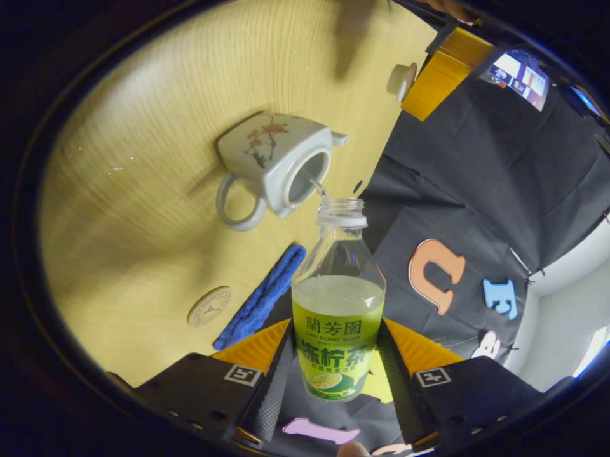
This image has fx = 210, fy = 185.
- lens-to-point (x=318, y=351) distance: 10.8 centimeters
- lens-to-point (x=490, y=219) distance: 78.7 centimeters
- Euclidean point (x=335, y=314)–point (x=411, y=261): 74.4 centimeters
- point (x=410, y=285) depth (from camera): 68.2 centimeters
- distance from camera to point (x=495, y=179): 58.1 centimeters
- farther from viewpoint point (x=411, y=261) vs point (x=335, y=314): point (x=411, y=261)
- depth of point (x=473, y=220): 85.6 centimeters
